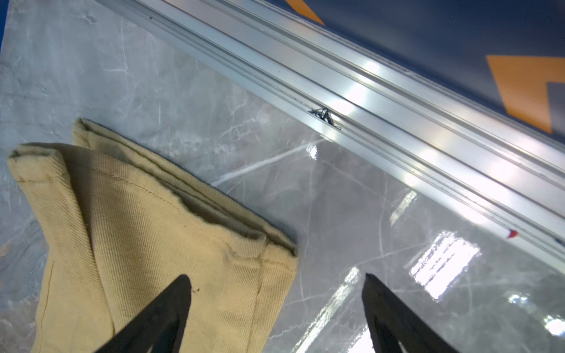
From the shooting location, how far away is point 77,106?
0.183m

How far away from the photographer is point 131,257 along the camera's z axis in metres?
0.154

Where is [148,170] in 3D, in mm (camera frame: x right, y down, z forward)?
(-104, -2, 161)

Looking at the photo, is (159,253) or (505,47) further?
(159,253)

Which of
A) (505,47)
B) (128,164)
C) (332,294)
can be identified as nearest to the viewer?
(505,47)

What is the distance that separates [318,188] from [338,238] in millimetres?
33

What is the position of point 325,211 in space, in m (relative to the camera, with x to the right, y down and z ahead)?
(0.032, 0.024, 0.129)

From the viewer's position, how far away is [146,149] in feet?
0.537

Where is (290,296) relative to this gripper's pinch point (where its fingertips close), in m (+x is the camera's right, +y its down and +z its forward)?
(0.009, 0.031, 0.046)

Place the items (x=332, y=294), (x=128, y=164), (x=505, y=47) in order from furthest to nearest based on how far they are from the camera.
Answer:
(x=128, y=164) > (x=332, y=294) > (x=505, y=47)

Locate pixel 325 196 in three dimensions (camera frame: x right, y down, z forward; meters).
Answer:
(0.031, 0.014, 0.128)

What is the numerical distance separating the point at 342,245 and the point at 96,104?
23.2 cm

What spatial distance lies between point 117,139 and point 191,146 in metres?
0.073

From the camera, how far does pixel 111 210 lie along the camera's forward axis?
0.149m

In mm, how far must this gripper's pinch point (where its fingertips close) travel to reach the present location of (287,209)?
49

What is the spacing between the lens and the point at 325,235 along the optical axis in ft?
0.427

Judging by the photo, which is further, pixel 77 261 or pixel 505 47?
pixel 77 261

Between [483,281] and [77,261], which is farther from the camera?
[77,261]

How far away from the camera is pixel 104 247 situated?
0.472 feet

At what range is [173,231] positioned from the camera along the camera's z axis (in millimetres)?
158

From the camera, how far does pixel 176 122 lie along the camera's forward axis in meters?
0.155

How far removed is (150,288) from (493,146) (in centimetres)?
25.9

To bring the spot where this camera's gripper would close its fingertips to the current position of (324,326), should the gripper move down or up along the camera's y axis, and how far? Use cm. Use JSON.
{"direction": "down", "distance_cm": 4.8}

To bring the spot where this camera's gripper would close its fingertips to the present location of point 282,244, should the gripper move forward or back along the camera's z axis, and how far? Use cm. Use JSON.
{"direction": "forward", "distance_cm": 4.0}

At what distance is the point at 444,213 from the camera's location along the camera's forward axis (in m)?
0.111

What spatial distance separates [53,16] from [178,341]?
0.910 ft

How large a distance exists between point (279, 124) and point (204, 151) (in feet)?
0.202
